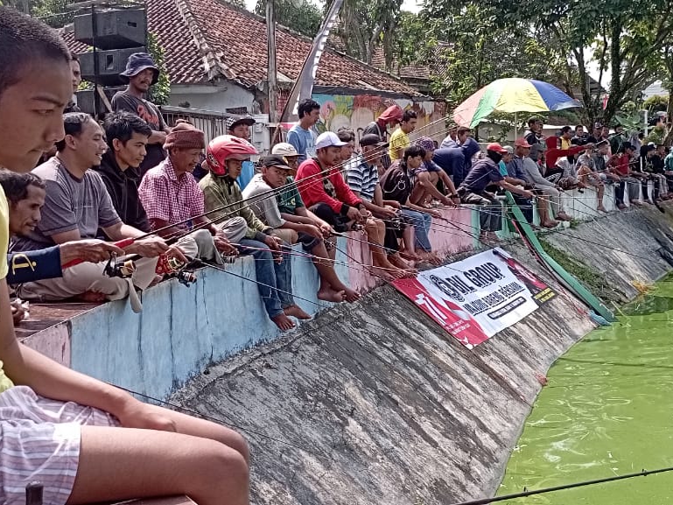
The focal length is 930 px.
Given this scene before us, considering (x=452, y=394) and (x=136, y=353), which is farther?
(x=452, y=394)

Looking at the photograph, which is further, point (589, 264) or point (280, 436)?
point (589, 264)

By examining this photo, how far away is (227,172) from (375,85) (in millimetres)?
20154

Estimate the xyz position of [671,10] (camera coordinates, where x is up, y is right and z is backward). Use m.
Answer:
(5.25, 7.27, -19.69)

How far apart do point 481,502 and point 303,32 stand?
35.8 metres

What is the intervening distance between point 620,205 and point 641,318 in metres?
5.30

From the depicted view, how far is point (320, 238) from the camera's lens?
23.6 ft

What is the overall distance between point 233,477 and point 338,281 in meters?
5.36

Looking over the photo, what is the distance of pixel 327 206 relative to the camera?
7878 millimetres

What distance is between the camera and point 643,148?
19.5m

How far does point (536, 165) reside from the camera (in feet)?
45.9

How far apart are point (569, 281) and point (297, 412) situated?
7453 mm

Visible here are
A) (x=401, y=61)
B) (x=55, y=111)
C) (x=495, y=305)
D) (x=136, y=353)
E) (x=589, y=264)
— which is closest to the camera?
(x=55, y=111)

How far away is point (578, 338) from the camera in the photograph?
1133 centimetres

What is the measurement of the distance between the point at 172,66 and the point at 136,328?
55.1 ft

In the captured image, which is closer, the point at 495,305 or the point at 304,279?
the point at 304,279

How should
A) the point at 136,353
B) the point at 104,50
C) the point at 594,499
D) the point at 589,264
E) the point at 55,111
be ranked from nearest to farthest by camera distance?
the point at 55,111 → the point at 136,353 → the point at 594,499 → the point at 104,50 → the point at 589,264

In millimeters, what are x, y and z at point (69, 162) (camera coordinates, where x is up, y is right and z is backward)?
(456, -1344, -4820)

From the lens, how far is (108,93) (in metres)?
9.64

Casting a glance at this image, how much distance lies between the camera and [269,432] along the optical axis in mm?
5588

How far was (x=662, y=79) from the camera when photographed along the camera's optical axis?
26126 millimetres

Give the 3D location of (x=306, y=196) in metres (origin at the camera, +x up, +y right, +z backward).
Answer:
(0.46, -0.24, -7.75)

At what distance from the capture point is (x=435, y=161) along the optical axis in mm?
11874
